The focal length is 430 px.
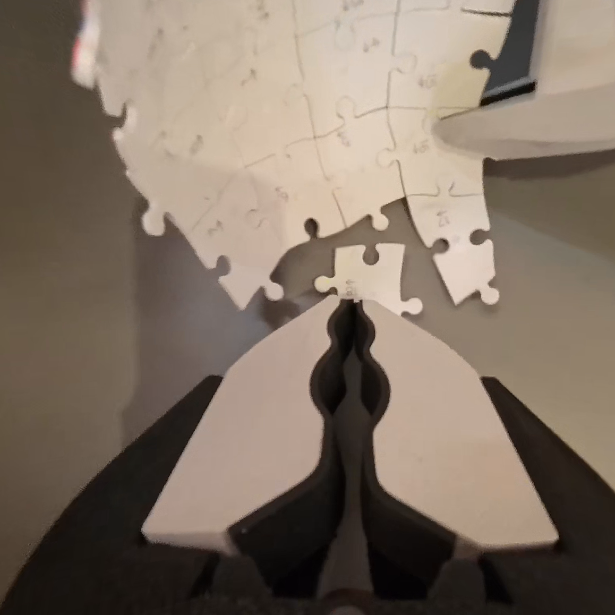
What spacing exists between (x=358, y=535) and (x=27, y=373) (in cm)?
12.6

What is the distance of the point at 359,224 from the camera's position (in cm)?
15.2

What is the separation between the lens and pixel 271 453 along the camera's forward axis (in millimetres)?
75

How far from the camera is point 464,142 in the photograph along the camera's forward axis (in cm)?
12.7

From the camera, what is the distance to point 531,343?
0.451 feet

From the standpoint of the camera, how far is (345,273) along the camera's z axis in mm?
149

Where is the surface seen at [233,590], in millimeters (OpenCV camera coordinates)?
(-9, 37, 55)

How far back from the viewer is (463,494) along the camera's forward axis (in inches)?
2.56

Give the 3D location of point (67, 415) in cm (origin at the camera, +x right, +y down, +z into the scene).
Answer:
(-8.0, 3.8, 15.4)

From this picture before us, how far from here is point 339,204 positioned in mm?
145

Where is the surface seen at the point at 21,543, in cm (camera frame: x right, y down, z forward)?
(-9.3, 7.9, 14.8)

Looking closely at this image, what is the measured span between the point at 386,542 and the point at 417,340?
49 millimetres

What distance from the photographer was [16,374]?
158mm

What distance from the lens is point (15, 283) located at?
0.16m
